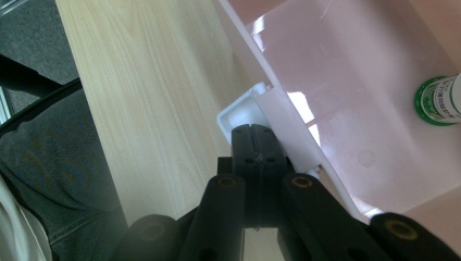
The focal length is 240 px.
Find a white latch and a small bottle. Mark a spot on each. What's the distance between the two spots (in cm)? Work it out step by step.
White latch: pixel (243, 112), depth: about 13.5 cm
Small bottle: pixel (438, 100), depth: about 17.1 cm
Difference across the image: about 14.5 cm
Depth difference = 17.1 - 13.5 = 3.6 cm
Total distance = sqrt(difference across the image^2 + depth difference^2) = sqrt(14.5^2 + 3.6^2) = 14.9 cm
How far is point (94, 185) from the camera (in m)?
0.331
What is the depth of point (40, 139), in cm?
31.9
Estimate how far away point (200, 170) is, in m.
0.221
